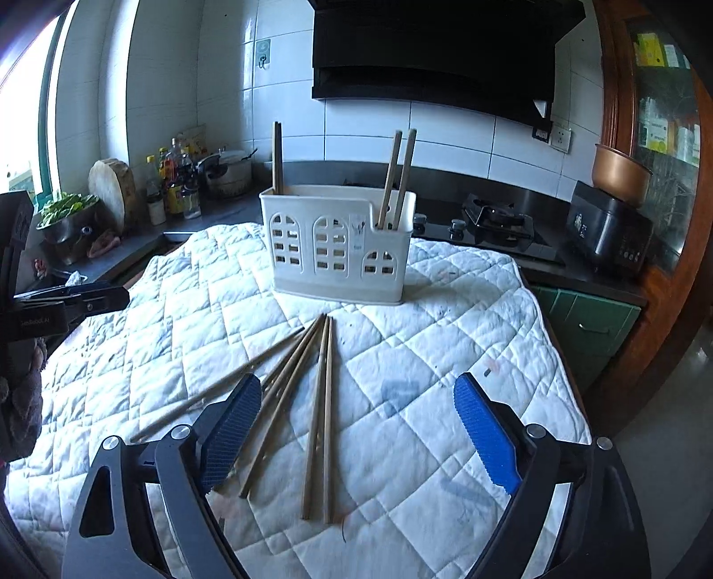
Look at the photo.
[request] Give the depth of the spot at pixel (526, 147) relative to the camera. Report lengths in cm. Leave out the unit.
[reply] 79.9
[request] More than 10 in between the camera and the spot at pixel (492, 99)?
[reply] yes
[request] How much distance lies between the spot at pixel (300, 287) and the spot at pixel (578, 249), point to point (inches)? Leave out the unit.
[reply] 34.3
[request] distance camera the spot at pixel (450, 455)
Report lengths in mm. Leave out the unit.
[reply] 202
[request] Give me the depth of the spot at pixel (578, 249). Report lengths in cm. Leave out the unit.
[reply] 66.8
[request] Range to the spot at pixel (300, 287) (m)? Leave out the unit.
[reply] 0.384
